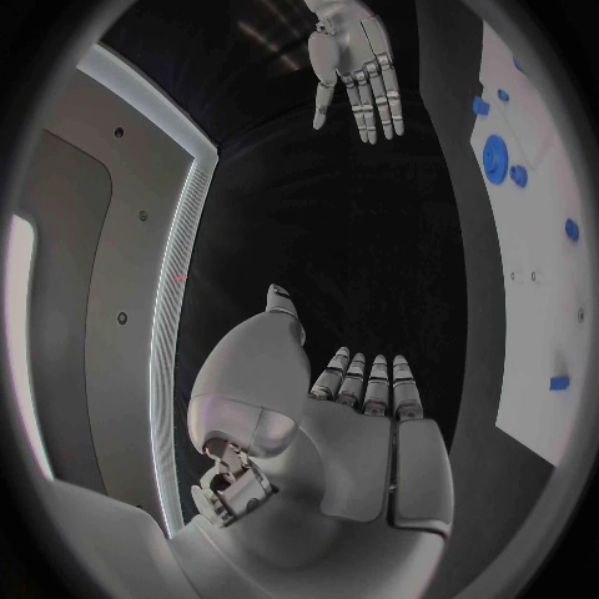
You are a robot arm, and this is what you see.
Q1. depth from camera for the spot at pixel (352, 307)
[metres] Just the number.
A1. 0.562

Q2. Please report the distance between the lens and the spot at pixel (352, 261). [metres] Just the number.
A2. 0.588

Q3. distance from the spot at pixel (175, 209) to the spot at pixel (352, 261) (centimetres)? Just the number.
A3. 151.2

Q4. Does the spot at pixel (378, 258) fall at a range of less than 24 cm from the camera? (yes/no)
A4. No

